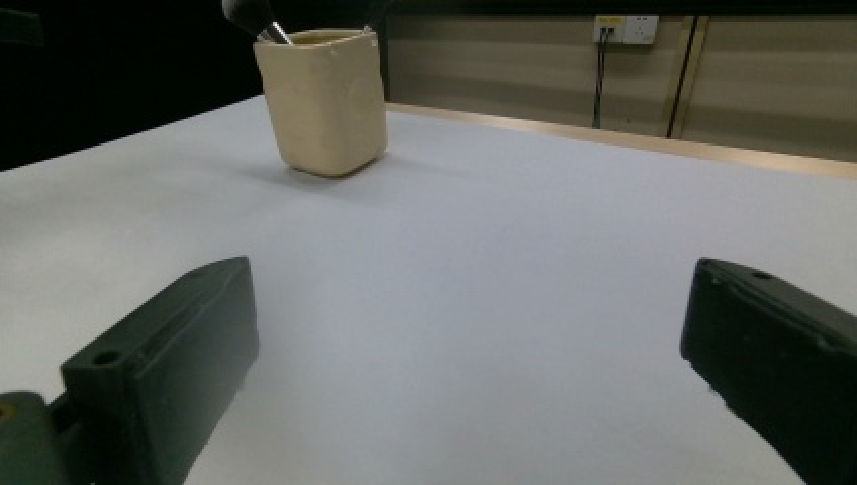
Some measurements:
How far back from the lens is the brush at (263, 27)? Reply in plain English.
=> The camera is separated from the brush at (263, 27) by 35.0 cm.
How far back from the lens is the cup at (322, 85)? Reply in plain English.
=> The camera is separated from the cup at (322, 85) by 33.6 cm.
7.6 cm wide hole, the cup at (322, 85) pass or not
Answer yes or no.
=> No
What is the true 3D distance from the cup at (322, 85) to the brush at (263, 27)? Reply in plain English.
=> From the cup at (322, 85) to the brush at (263, 27) it is 7.5 cm.
